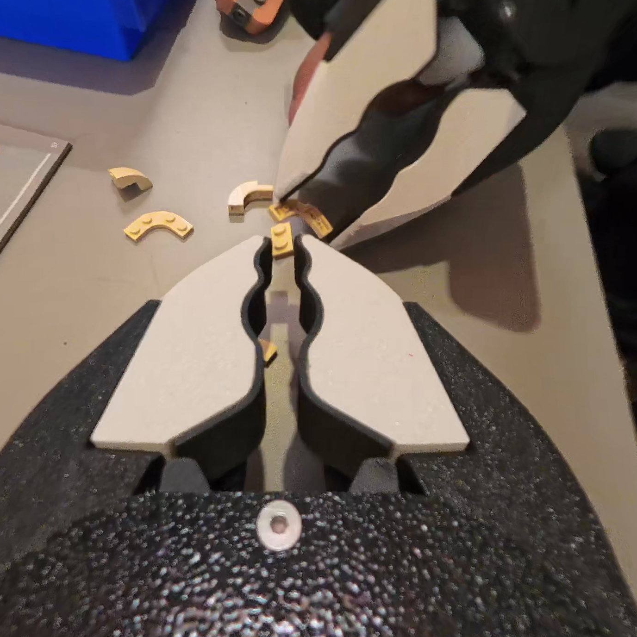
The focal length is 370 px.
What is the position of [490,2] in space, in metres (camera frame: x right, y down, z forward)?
(0.059, -0.111, 0.123)

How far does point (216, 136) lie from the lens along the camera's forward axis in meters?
0.203

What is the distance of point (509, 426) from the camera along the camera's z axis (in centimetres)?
7.3

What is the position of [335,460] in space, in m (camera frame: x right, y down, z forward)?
(0.002, 0.027, 0.077)

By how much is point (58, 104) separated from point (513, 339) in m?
0.280

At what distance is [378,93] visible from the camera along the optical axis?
135 millimetres

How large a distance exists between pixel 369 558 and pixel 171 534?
0.99 inches

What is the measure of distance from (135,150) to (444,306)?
187 millimetres

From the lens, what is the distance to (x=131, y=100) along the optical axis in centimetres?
20.0

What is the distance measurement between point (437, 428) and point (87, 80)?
0.869ft

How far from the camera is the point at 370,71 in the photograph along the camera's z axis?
0.131 metres

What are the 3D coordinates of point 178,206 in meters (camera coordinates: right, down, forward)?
(-0.075, -0.060, 0.184)

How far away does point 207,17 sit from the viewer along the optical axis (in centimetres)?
23.6

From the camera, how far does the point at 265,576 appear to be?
4.9cm

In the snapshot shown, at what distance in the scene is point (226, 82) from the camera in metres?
0.219

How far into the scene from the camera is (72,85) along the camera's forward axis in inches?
7.71

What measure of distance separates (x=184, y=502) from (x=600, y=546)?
57 mm
